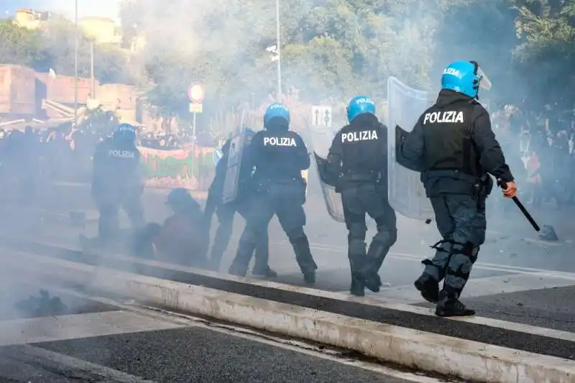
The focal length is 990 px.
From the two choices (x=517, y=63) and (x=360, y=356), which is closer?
(x=360, y=356)

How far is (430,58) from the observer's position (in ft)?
56.1

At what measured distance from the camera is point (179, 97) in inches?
722

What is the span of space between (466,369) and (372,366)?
593mm

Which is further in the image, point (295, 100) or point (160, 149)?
point (160, 149)

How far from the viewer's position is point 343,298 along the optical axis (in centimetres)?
720

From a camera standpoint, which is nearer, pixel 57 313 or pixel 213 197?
pixel 57 313

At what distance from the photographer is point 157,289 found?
25.5 ft

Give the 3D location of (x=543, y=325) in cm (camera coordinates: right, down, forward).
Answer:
(168, 88, 648)

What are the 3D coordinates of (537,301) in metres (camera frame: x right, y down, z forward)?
(1.91, 0.84, 7.54)

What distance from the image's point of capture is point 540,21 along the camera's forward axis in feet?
59.4

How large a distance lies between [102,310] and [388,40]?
9.61m

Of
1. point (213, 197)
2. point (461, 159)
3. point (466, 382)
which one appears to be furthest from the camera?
point (213, 197)

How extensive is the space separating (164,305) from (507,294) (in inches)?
107

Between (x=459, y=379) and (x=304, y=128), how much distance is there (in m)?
6.89

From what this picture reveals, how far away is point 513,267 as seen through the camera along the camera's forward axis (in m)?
9.96

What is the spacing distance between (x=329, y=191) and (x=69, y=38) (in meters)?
3.03

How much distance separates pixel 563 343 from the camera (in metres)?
5.51

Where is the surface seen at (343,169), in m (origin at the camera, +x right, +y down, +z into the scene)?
(0.43, -0.17, 7.62)

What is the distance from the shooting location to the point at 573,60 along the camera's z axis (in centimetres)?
1798

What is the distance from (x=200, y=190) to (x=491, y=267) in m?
15.3

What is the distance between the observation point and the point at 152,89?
12.9 meters

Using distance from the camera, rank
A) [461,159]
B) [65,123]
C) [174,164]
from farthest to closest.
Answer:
[174,164]
[65,123]
[461,159]
